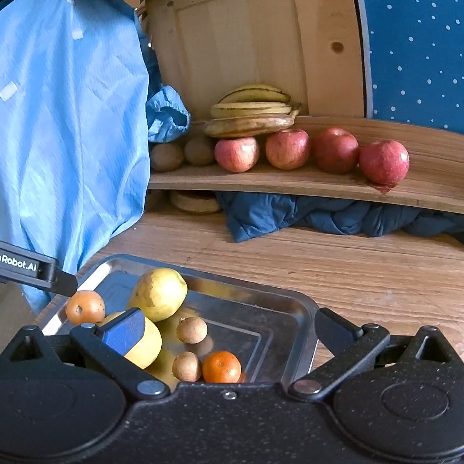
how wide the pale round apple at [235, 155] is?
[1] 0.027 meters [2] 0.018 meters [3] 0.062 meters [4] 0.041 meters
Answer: 3
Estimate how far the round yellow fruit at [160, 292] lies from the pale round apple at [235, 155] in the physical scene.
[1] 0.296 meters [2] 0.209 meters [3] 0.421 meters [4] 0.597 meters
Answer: 2
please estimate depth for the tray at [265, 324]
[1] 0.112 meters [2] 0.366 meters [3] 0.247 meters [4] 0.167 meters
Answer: 3
